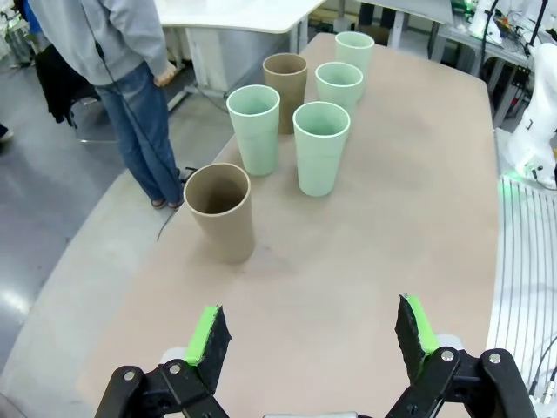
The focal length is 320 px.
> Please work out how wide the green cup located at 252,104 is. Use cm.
7.3 centimetres
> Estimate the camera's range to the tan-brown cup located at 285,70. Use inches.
23.9 inches
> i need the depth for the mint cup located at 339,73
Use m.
0.579 metres
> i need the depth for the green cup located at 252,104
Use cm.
54.3 centimetres
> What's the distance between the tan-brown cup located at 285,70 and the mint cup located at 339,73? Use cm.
11.4 centimetres
